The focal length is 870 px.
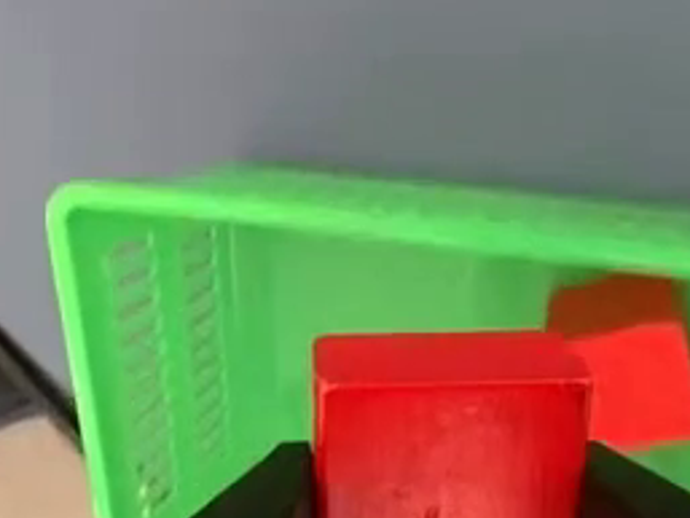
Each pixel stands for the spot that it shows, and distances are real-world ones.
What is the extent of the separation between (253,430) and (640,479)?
0.494ft

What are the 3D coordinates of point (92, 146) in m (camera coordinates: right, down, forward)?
(-0.062, -0.027, 0.217)

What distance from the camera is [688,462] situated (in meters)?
0.19

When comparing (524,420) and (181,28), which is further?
(181,28)

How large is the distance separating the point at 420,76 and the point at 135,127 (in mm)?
71

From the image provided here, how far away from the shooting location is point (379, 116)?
0.19m

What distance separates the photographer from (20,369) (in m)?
0.25

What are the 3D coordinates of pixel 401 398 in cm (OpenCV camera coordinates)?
(0.6, 1.4, 8.7)

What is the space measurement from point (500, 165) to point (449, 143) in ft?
0.04

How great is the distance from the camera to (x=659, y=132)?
0.576 ft

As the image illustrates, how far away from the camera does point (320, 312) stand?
0.21 m

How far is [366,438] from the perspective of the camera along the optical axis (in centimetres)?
8.8

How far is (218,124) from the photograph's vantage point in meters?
0.20

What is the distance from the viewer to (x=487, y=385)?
0.09 m

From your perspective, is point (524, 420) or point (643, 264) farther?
point (643, 264)

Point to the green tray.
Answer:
(457, 242)

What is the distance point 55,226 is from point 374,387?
0.09 meters
